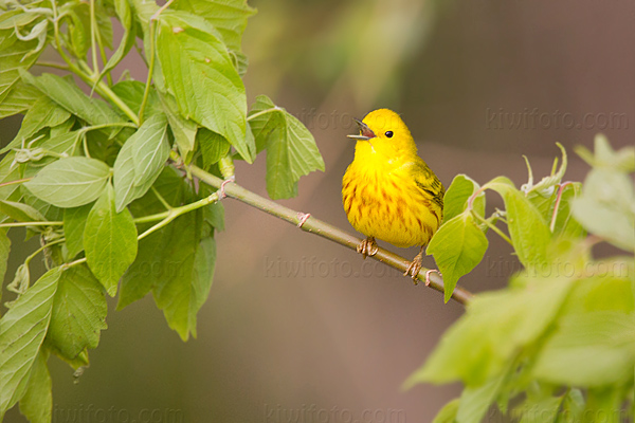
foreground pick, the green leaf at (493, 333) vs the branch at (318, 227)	The green leaf
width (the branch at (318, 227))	0.8 cm
